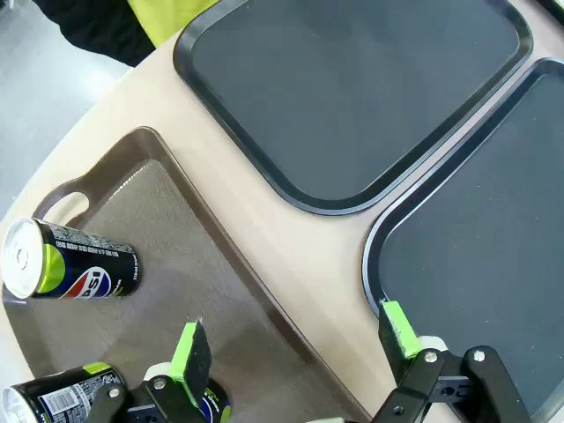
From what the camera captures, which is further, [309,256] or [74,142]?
[74,142]

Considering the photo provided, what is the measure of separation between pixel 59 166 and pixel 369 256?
333 mm

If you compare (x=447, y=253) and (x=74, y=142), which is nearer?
(x=447, y=253)

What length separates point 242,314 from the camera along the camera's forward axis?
242 mm

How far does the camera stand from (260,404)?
0.23 meters

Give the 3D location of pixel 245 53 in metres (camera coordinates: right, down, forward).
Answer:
(-0.035, -0.154, 0.276)

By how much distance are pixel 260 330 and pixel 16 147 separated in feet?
5.42

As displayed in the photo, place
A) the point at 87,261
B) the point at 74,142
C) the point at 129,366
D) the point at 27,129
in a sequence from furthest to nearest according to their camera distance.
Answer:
the point at 27,129
the point at 74,142
the point at 129,366
the point at 87,261

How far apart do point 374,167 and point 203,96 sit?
0.533ft

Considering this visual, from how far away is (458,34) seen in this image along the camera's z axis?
248 millimetres

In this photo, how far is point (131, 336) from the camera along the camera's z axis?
0.25 metres

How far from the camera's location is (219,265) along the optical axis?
0.25 metres

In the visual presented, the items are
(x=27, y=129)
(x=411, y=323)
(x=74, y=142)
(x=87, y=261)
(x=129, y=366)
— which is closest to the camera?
(x=87, y=261)

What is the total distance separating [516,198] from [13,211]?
0.55 meters

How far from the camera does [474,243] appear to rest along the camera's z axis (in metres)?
0.22

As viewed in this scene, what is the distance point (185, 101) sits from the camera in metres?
0.28

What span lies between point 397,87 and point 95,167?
28.2 centimetres

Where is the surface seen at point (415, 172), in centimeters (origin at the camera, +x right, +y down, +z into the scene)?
(10.6, -3.5, 23.8)

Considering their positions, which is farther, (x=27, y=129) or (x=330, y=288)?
(x=27, y=129)

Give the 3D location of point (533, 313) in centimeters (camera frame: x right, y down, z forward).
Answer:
(21.8, 8.4, 20.5)

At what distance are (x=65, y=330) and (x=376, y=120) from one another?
363 mm

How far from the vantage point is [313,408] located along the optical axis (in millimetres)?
222

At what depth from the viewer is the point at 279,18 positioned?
27.7 centimetres
